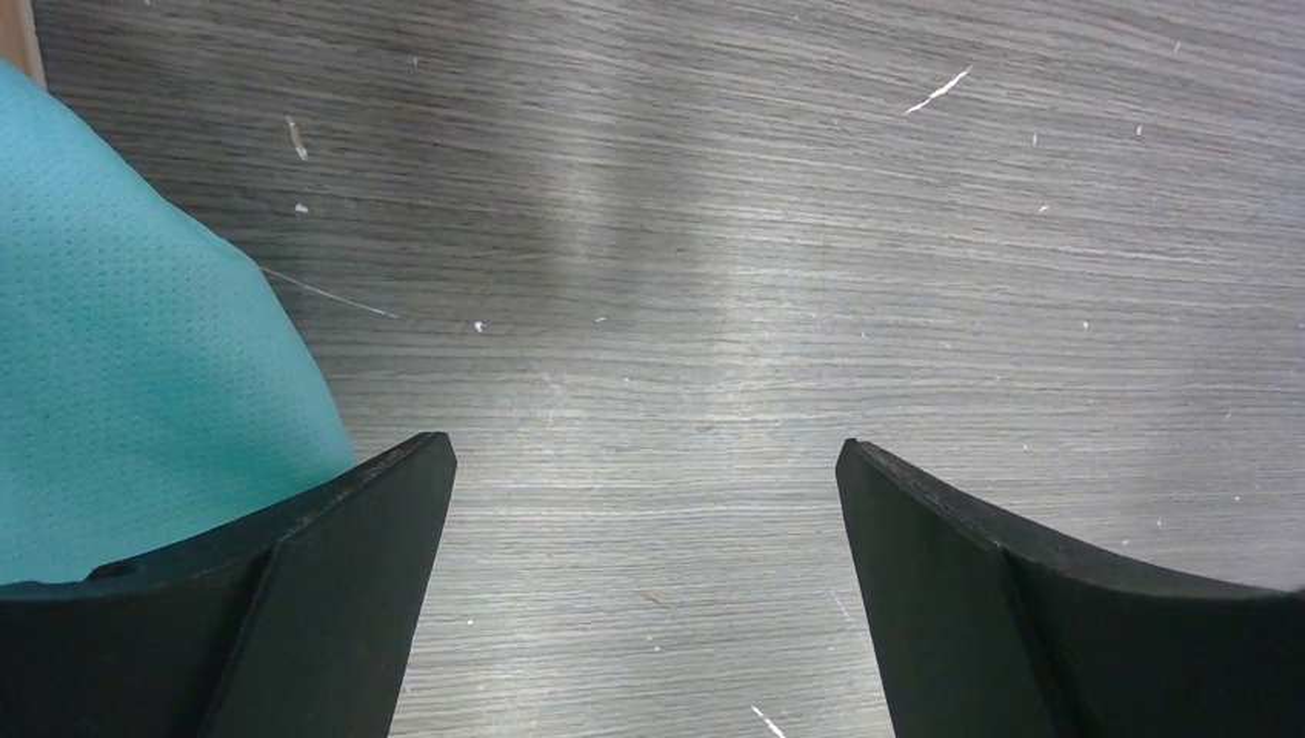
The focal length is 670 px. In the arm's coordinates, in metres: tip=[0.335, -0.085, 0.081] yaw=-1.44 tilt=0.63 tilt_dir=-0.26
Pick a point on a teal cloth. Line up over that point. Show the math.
Teal cloth: at (170, 418)
Going straight down, the gripper lands at: (588, 369)
Offset right in the picture ≈ -0.093 m
Offset up in the picture ≈ 0.014 m (measured parallel to the ground, though from here the point appears below the landing spot)
Picture right, in the arm's axes = (cos(yaw), sin(yaw)) = (cos(-1.44), sin(-1.44)) = (0.130, -0.991)
Picture up, in the arm's axes = (-sin(yaw), cos(yaw)) = (0.991, 0.130)
Move = offset right · picture right + offset up · picture up = -0.093 · (0.130, -0.991) + 0.014 · (0.991, 0.130) = (0.002, 0.094) m
New position = tip + move = (0.335, -0.085) + (0.002, 0.094) = (0.337, 0.009) m
Distance to move = √(0.002² + 0.094²) = 0.094 m
Lined up already (within 0.02 m)? 0.094 ≥ 0.02, so no
